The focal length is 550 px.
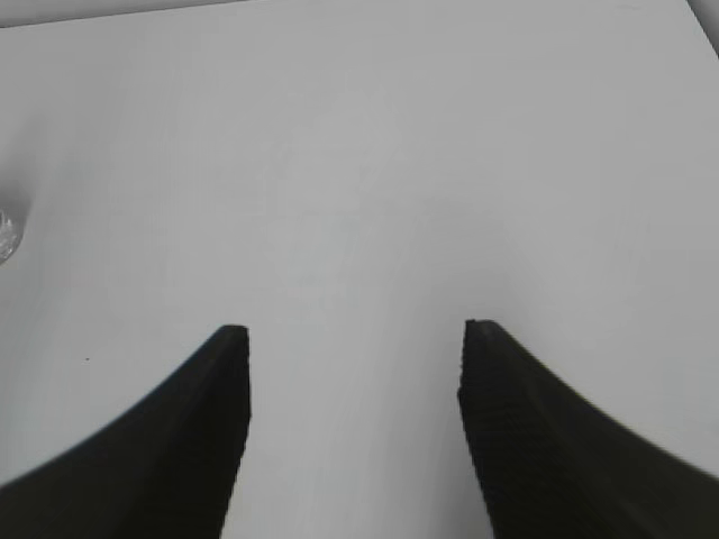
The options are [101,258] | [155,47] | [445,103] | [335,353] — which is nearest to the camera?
[335,353]

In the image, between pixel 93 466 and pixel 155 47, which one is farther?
pixel 155 47

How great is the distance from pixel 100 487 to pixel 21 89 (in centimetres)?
67.9

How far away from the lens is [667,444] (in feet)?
1.170

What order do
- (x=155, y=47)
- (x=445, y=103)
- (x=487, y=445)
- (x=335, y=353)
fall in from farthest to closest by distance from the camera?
(x=155, y=47)
(x=445, y=103)
(x=335, y=353)
(x=487, y=445)

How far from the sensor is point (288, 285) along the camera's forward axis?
44.8 centimetres

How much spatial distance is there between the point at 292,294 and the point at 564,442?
1.240 feet

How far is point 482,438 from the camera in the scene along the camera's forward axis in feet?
0.348

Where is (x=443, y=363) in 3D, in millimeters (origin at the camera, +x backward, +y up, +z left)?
(-400, -83, -59)

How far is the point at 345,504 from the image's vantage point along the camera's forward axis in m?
0.358

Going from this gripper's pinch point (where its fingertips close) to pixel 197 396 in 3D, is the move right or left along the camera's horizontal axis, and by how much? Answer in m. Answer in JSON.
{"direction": "left", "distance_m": 0.025}

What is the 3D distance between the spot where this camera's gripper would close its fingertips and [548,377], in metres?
0.043

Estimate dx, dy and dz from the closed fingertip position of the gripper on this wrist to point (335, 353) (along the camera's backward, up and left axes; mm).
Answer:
(-292, -53, 19)

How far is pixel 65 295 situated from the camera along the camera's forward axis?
0.465m

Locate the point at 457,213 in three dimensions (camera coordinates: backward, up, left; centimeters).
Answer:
(-46.7, 3.0, -8.1)

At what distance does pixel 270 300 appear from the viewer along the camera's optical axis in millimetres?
442

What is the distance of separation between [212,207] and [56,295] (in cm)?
14.7

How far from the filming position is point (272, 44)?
2.005 feet

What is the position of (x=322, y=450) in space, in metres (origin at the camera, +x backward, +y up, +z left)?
(-0.377, -0.137, 0.027)

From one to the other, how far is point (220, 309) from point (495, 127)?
0.971ft

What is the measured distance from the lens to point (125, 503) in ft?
0.202

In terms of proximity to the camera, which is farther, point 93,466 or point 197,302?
point 197,302

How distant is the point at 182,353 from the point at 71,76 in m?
0.378

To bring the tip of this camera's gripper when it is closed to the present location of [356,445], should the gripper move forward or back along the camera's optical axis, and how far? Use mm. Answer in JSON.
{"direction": "forward", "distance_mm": 255}

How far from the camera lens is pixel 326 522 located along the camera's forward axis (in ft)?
1.160

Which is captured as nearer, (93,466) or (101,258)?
(93,466)
